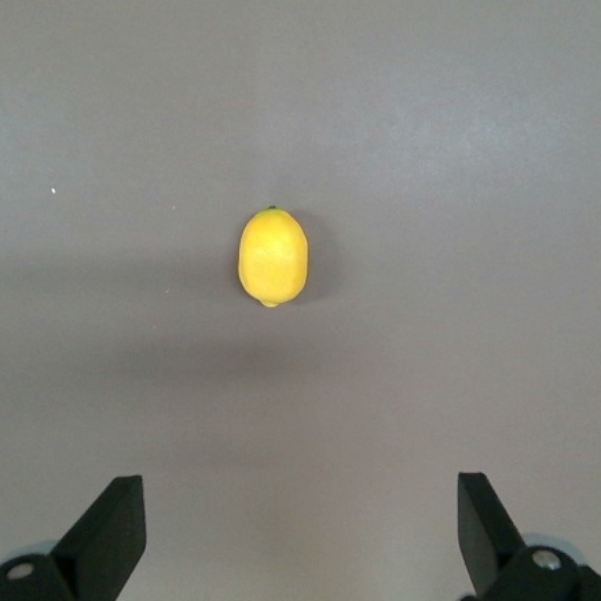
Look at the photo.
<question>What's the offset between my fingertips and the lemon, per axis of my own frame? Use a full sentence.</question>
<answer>The move that takes the tool tip to the lemon, in its own frame, is 1.6 in left, 2.2 in up and 12.0 in forward.</answer>
